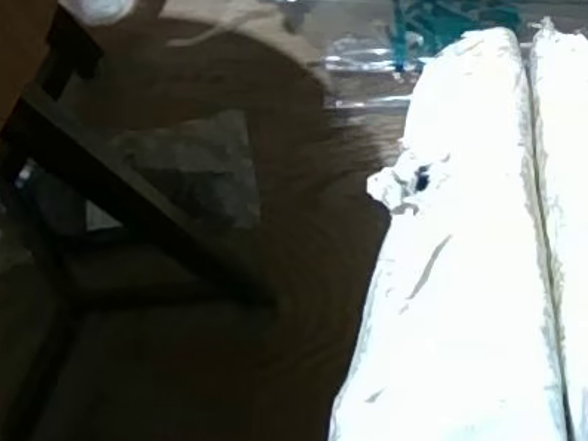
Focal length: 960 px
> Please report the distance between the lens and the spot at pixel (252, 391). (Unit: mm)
I'd say 740 millimetres.
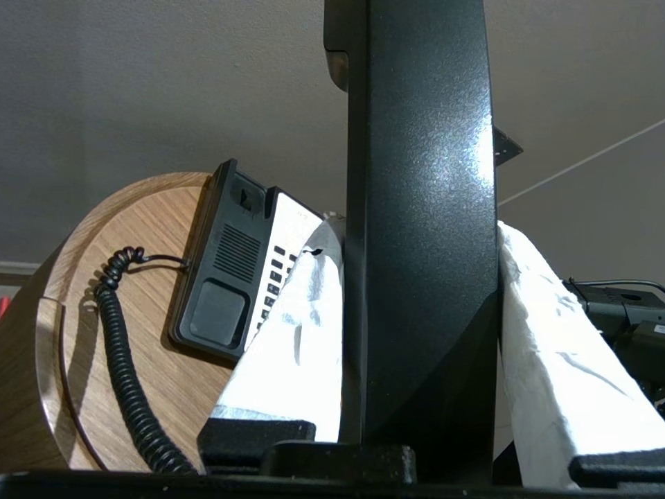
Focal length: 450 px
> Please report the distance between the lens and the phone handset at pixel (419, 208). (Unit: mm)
I'd say 100 millimetres.
